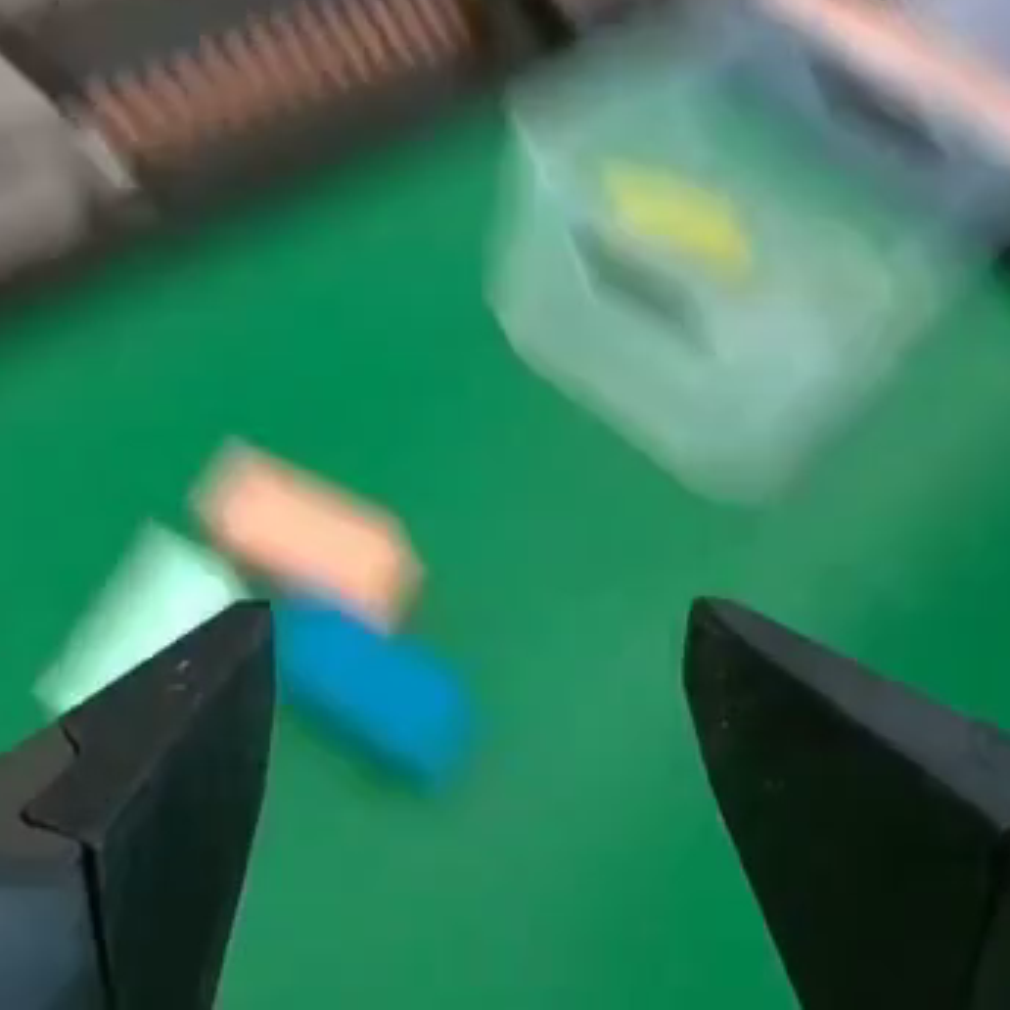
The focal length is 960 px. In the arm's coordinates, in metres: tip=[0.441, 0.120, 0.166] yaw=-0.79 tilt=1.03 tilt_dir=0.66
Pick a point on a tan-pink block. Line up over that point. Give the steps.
Tan-pink block: at (286, 524)
Spot straight below the gripper: (313, 969)
Offset right in the image ≈ -0.017 m
Offset up in the image ≈ 0.121 m
Image right, in the arm's axes = (cos(yaw), sin(yaw)) = (cos(-0.79), sin(-0.79)) = (0.704, -0.710)
Image up, in the arm's axes = (-sin(yaw), cos(yaw)) = (0.710, 0.704)
Move = offset right × image right + offset up × image up = -0.017 × (0.704, -0.710) + 0.121 × (0.710, 0.704) = (0.074, 0.097) m
Goal = tip + move = (0.441, 0.120) + (0.074, 0.097) = (0.515, 0.217) m
Length of the move = √(0.074² + 0.097²) = 0.122 m
Lined up to begin with (within 0.02 m)? 0.122 ≥ 0.02, so no
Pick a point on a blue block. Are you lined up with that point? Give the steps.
Blue block: at (365, 682)
Spot straight below the gripper: (313, 969)
Offset right in the image ≈ 0.009 m
Offset up in the image ≈ 0.071 m
Image right, in the arm's axes = (cos(yaw), sin(yaw)) = (cos(-0.79), sin(-0.79)) = (0.704, -0.710)
Image up, in the arm's axes = (-sin(yaw), cos(yaw)) = (0.710, 0.704)
Move = offset right × image right + offset up × image up = 0.009 × (0.704, -0.710) + 0.071 × (0.710, 0.704) = (0.057, 0.044) m
Goal = tip + move = (0.441, 0.120) + (0.057, 0.044) = (0.498, 0.164) m
Length of the move = √(0.057² + 0.044²) = 0.072 m
Lined up (within 0.02 m)? 0.072 ≥ 0.02, so no
